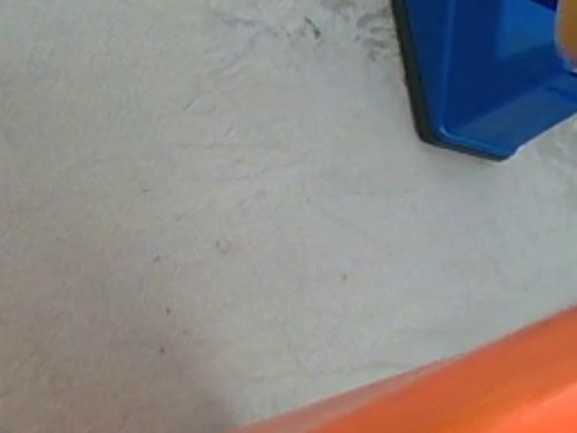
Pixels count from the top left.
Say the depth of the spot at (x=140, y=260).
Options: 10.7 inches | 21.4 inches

10.7 inches

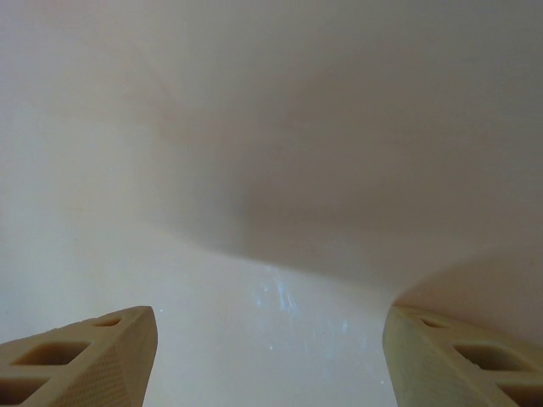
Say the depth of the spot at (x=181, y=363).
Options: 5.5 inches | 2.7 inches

5.5 inches

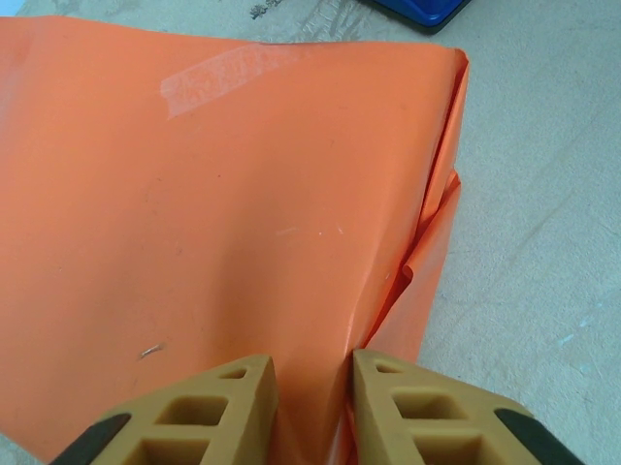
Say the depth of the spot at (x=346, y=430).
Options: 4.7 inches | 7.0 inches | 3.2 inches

3.2 inches

